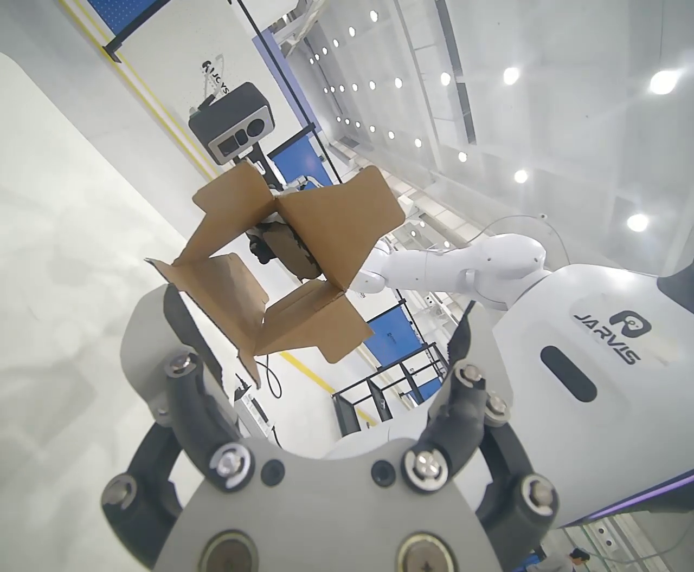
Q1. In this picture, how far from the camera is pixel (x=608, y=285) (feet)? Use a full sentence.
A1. Seen from the camera, pixel (x=608, y=285) lies at a depth of 1.0 feet.

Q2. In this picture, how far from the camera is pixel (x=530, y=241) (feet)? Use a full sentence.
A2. Seen from the camera, pixel (x=530, y=241) lies at a depth of 1.5 feet.

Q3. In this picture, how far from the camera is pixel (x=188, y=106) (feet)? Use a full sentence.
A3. Seen from the camera, pixel (x=188, y=106) lies at a depth of 7.6 feet.

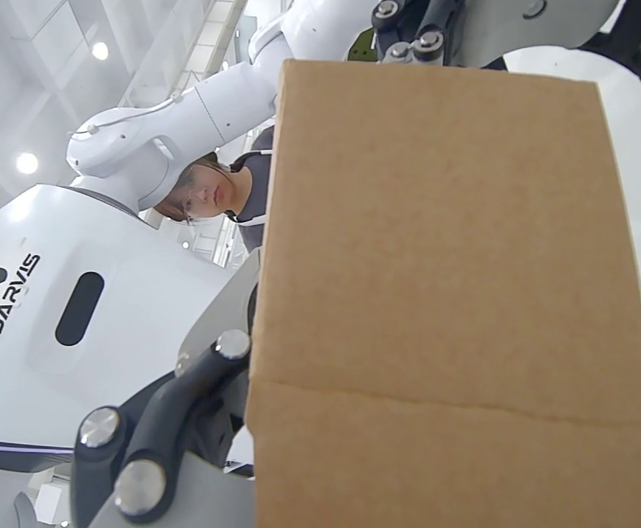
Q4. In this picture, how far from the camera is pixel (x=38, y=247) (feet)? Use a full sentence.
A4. Seen from the camera, pixel (x=38, y=247) lies at a depth of 1.0 feet.

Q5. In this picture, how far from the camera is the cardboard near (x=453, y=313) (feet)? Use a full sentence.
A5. Seen from the camera, the cardboard near (x=453, y=313) lies at a depth of 0.2 feet.

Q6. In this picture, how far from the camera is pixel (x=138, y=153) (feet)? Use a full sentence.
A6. Seen from the camera, pixel (x=138, y=153) lies at a depth of 1.5 feet.

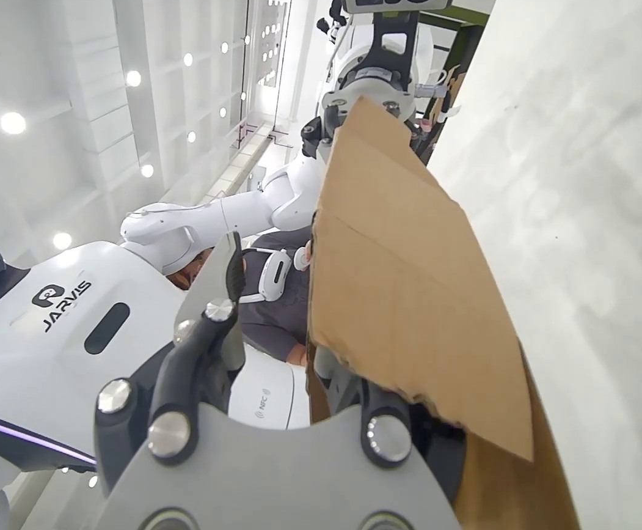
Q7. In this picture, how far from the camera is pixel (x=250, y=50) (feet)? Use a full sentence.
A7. Seen from the camera, pixel (x=250, y=50) lies at a depth of 21.2 feet.

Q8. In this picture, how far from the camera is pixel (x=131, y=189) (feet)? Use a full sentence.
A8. Seen from the camera, pixel (x=131, y=189) lies at a depth of 15.8 feet.

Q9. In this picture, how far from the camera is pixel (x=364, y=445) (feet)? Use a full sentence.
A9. Seen from the camera, pixel (x=364, y=445) lies at a depth of 0.2 feet.

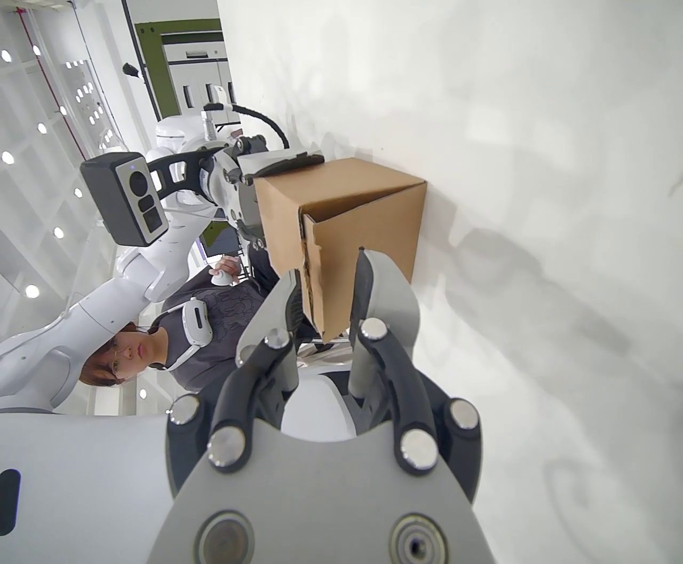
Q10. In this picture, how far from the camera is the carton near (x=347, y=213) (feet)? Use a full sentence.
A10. Seen from the camera, the carton near (x=347, y=213) lies at a depth of 0.4 feet.

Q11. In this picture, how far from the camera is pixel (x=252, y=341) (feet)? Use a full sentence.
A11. Seen from the camera, pixel (x=252, y=341) lies at a depth of 0.3 feet.

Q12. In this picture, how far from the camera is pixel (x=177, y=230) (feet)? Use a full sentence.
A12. Seen from the camera, pixel (x=177, y=230) lies at a depth of 1.3 feet.

